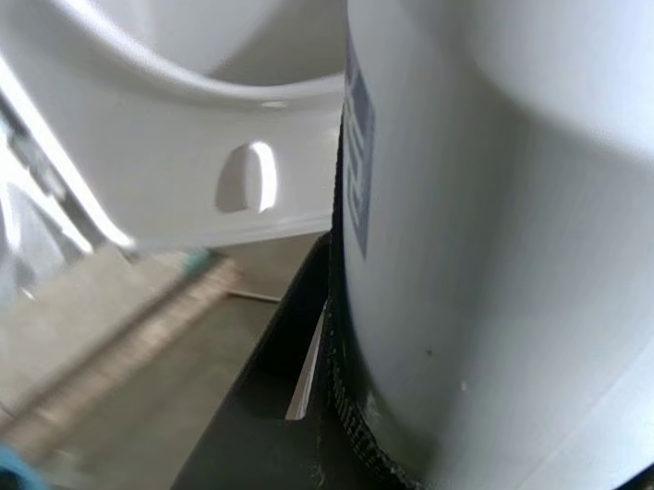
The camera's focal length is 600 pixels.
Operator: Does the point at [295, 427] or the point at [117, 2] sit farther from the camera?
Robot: point at [117, 2]
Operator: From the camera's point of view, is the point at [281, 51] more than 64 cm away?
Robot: No.
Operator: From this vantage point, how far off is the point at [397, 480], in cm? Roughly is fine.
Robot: 8
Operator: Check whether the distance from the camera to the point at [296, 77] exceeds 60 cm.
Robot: No.
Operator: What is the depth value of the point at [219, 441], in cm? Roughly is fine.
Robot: 8
